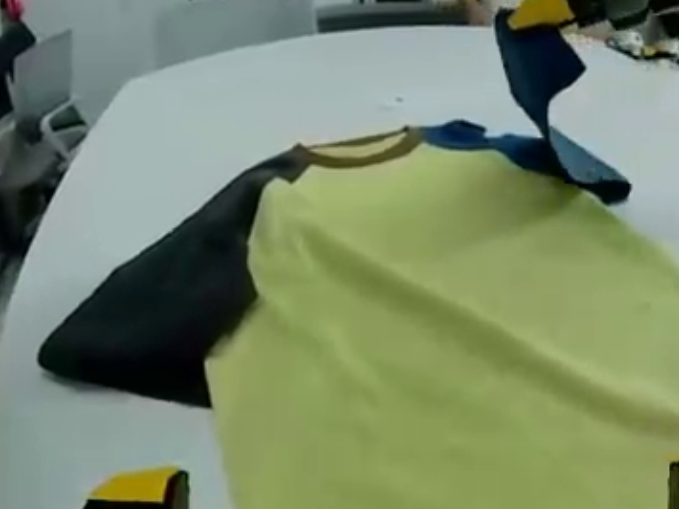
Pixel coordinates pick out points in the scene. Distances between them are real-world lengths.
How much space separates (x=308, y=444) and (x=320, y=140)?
1.103 feet

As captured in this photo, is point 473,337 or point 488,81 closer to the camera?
point 473,337

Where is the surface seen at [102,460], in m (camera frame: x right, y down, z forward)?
(-0.146, 0.112, 0.186)

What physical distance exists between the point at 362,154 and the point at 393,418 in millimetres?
271

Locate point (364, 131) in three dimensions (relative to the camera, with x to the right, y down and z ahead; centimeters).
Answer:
(2.5, -14.1, 45.2)

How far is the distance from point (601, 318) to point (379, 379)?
15.1 cm

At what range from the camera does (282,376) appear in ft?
0.71

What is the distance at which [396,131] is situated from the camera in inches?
17.14

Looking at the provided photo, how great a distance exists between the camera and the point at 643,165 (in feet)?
1.25

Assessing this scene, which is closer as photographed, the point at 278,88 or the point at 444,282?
the point at 444,282

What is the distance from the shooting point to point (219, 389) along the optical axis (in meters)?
0.21

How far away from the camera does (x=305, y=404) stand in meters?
0.20

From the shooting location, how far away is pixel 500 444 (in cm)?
17.2

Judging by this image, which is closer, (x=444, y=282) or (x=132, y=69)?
(x=444, y=282)

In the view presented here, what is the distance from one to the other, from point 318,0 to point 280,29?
101.7cm

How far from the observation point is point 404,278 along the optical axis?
252 millimetres

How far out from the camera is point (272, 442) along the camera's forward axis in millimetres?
188

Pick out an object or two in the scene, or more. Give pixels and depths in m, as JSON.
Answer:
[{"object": "brown collar", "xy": [356, 152], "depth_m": 0.398}, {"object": "white round worktop", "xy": [167, 138], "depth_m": 0.506}]
